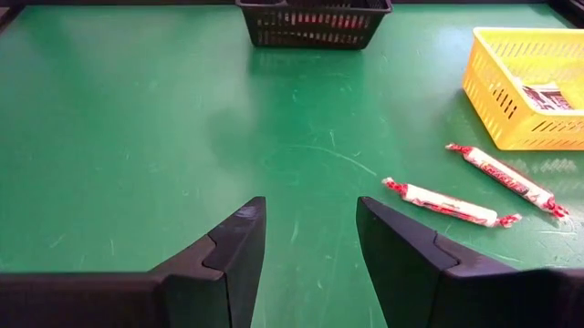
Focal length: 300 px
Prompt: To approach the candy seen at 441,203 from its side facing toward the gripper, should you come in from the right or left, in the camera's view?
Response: left

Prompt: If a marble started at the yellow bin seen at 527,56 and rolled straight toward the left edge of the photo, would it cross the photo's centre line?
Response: yes

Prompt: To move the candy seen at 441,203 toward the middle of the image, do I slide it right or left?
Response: left

